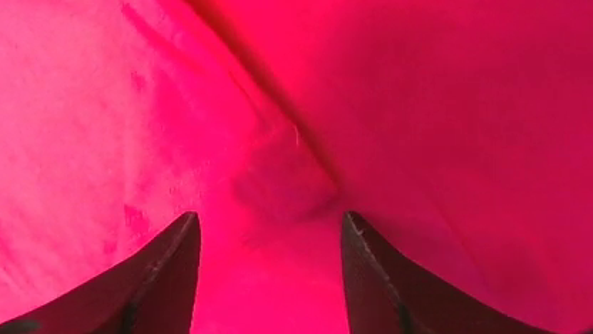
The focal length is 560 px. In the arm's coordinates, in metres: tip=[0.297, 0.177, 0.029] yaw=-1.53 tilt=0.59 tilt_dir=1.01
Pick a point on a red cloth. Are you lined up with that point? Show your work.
Red cloth: at (439, 17)
Spot straight below the gripper: (293, 196)
Gap right in the image ≈ 0.033 m
Gap up in the image ≈ 0.059 m
Image right, in the arm's axes = (cos(yaw), sin(yaw)) = (cos(-1.53), sin(-1.53)) = (0.041, -0.999)
Image up, in the arm's axes = (-sin(yaw), cos(yaw)) = (0.999, 0.041)
Move = gap right * image right + gap up * image up = 0.033 * (0.041, -0.999) + 0.059 * (0.999, 0.041) = (0.060, -0.031) m
New position = tip + move = (0.297, 0.177) + (0.060, -0.031) = (0.357, 0.146) m
Distance to move = sqrt(0.060^2 + (-0.031)^2) = 0.068 m
Lined up (within 0.02 m)? 0.068 >= 0.02, so no
